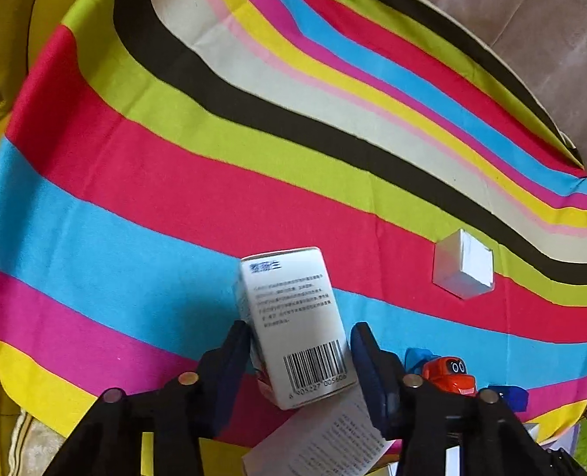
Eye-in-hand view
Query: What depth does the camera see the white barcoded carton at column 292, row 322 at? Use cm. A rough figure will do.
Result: I'd say 11 cm.
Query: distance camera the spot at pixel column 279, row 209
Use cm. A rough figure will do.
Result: 18 cm or so.
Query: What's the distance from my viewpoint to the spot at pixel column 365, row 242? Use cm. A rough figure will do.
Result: 19 cm, roughly.
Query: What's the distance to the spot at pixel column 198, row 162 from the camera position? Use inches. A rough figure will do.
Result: The depth is 7 in.
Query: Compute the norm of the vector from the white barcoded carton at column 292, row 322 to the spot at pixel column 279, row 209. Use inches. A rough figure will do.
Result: I get 4 in.
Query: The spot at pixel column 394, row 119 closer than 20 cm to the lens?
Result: Nope.
